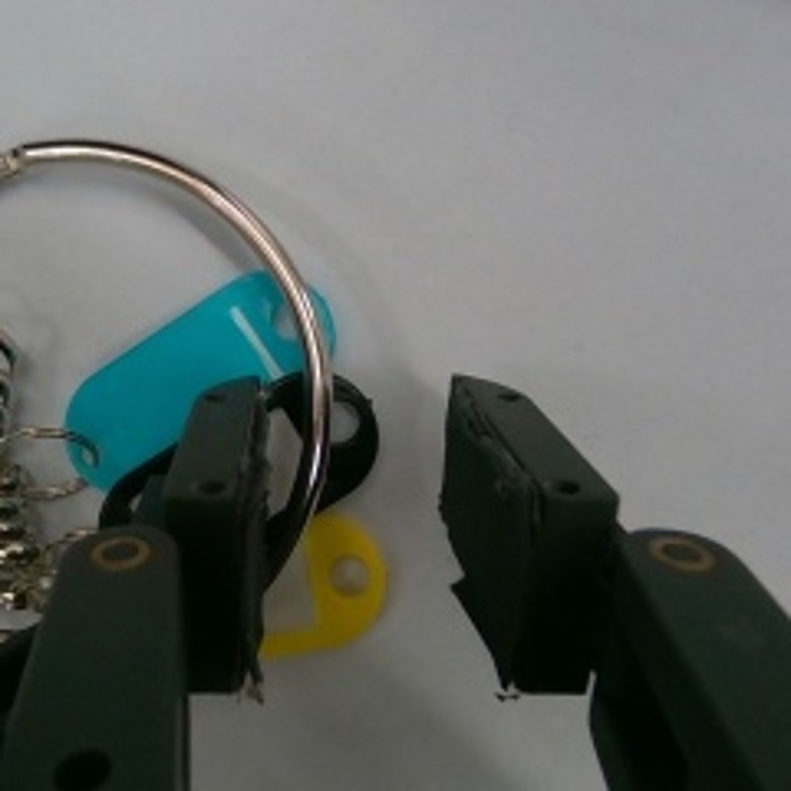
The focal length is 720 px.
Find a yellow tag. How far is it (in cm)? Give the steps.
Position in the image: (347, 575)
Endpoints: (312, 651), (360, 528)
Span in the image = sqrt((360 - 312)^2 + (651 - 528)^2) = 132 px
Physical span: about 2.2 cm
Distance = focal length * physical span / span in the image = 720 * 2.2 / 132 = 12.0 cm
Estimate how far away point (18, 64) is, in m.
0.120
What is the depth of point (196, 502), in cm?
7.0
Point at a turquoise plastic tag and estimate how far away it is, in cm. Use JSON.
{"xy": [225, 341], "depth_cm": 11.5}
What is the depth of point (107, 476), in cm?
11.5
